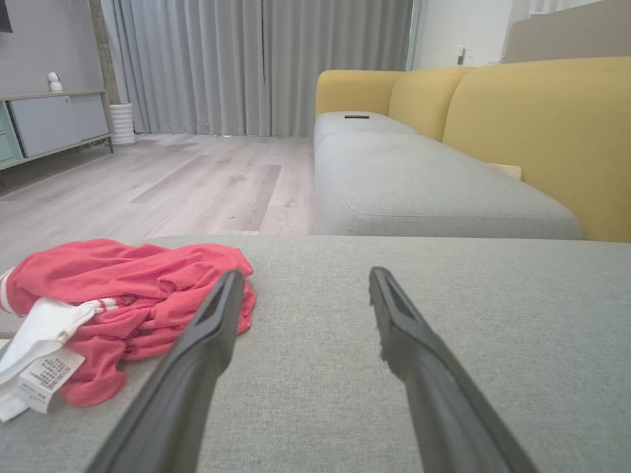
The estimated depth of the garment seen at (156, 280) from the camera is 30 centimetres.
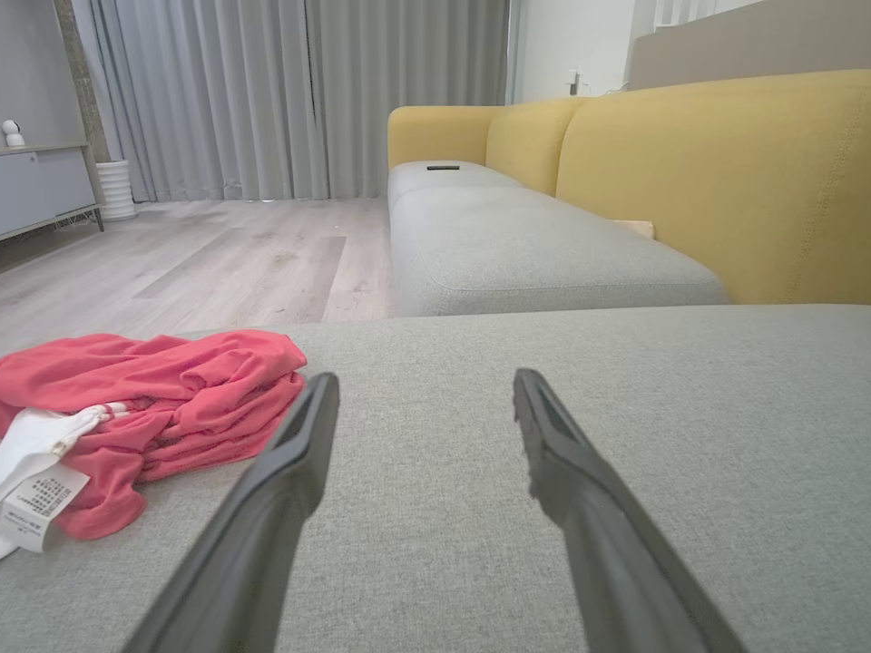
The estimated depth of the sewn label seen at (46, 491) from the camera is 23 centimetres.
